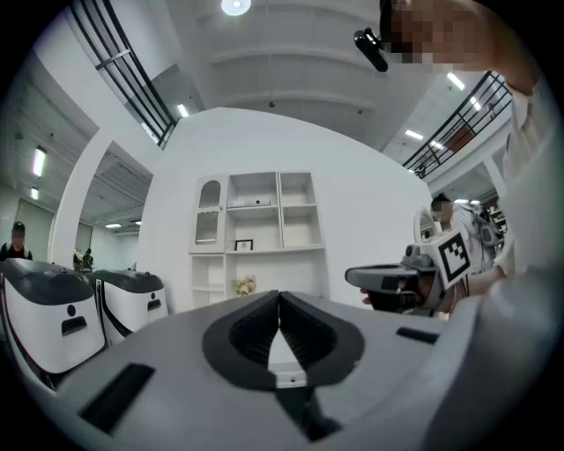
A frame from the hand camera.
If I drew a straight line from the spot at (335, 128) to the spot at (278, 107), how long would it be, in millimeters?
I'd say 1974 mm.

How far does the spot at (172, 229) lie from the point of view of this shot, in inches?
Estimated at 44.8 in.

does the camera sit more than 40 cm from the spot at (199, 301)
yes

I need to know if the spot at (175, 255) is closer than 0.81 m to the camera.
no

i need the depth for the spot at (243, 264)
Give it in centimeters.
Roughly 107.5 cm.

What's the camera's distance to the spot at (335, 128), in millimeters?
3666 mm or so.

